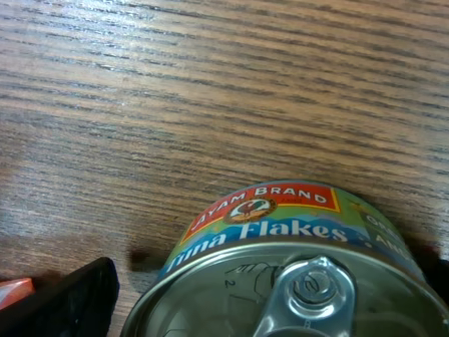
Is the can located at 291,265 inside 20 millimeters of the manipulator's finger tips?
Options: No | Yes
No
